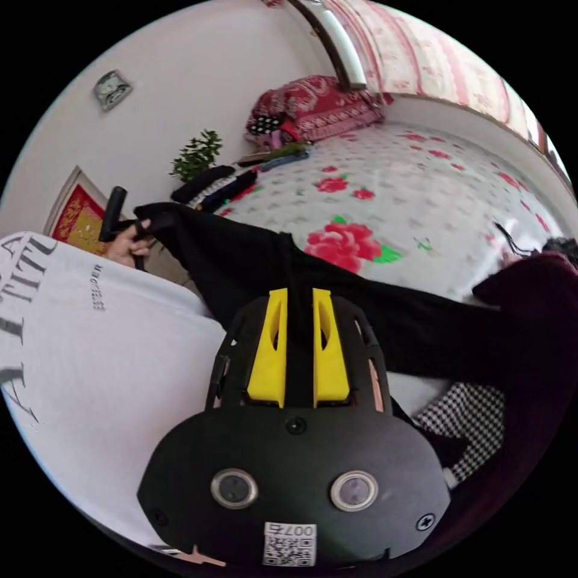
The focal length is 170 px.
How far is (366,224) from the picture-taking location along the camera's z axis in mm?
450

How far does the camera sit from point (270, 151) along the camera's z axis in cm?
115.6

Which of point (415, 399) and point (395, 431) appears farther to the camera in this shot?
point (415, 399)

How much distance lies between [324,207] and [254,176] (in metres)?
0.646

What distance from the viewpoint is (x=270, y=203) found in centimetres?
70.8

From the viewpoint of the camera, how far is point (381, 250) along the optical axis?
15.29 inches

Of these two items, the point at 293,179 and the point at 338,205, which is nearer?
the point at 338,205

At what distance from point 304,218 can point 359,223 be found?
0.624 ft

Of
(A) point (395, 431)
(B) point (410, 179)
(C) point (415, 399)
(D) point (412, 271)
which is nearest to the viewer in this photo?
(A) point (395, 431)

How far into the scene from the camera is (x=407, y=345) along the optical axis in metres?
0.254

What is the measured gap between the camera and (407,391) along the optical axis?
22.8 centimetres

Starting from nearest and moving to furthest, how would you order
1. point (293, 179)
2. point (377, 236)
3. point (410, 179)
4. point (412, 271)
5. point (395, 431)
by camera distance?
point (395, 431), point (412, 271), point (377, 236), point (410, 179), point (293, 179)

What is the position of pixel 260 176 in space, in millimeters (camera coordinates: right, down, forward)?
(-183, -782, 967)

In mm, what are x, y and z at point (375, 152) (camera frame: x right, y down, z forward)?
(521, -841, 719)

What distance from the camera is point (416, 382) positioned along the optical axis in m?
0.229

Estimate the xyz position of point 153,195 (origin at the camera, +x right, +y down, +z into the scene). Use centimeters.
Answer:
(-129.1, -94.6, 116.4)

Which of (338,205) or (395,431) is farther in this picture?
(338,205)

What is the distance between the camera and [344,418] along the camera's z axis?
45 mm

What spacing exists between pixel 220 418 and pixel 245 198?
3.288 feet

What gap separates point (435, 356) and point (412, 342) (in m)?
0.056

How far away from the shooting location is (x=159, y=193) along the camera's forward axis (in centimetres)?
118.3

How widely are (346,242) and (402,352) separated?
0.312 meters

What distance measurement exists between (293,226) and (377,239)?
0.918ft
